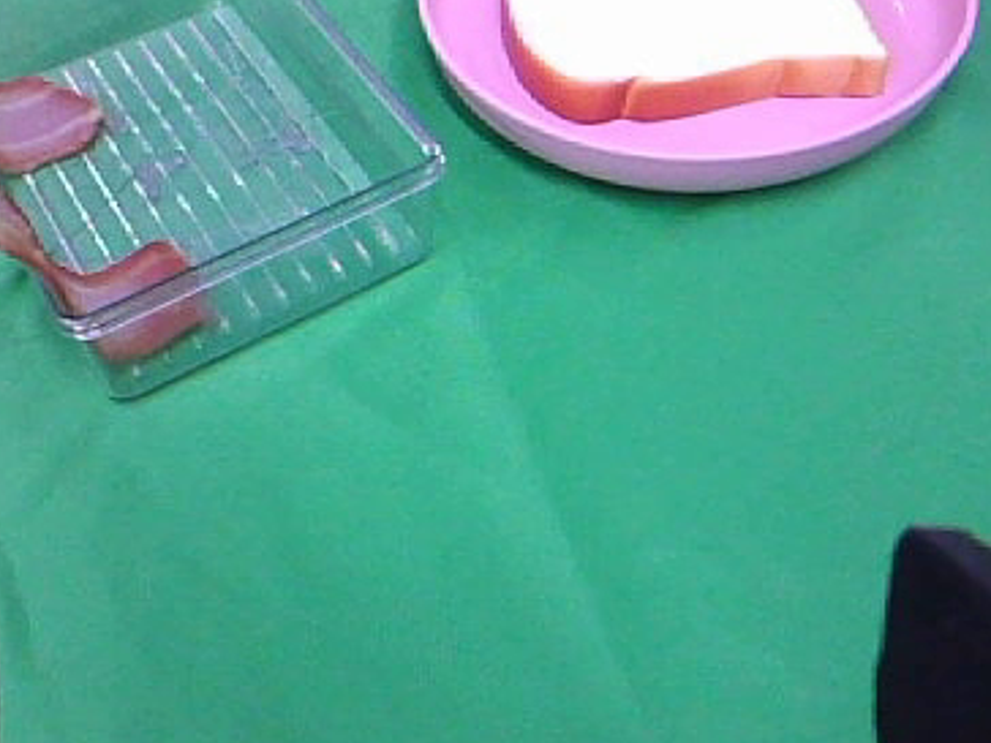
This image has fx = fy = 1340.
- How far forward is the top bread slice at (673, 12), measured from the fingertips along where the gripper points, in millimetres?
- 404 millimetres.
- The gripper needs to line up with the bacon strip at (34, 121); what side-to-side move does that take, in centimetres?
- Left by 14.7 centimetres.
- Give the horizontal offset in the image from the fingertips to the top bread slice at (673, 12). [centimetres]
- Right by 9.7 centimetres.
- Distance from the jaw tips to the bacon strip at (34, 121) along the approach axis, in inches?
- 16.0 inches.
